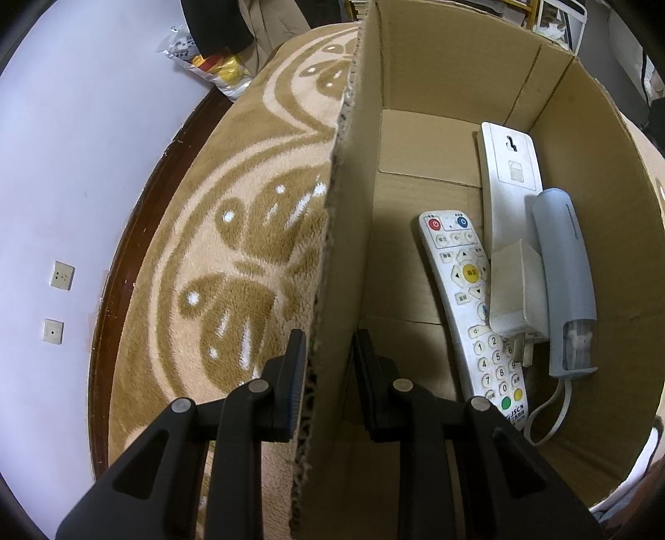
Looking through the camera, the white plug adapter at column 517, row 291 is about 10 centimeters away.
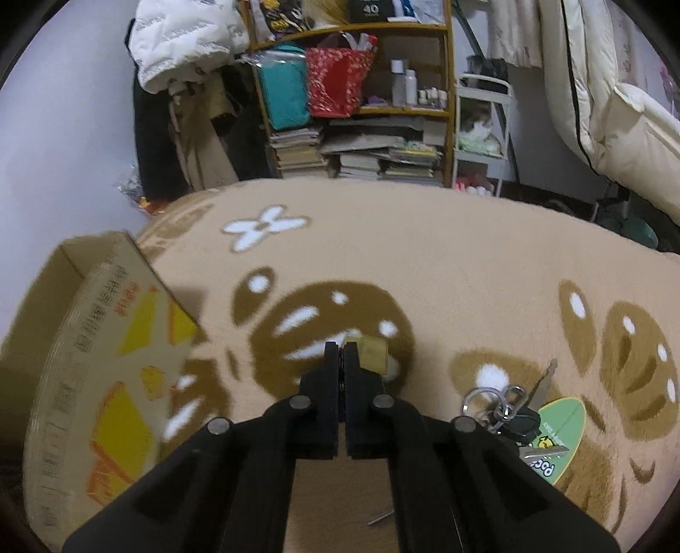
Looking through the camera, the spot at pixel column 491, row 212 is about 27 centimeters away.
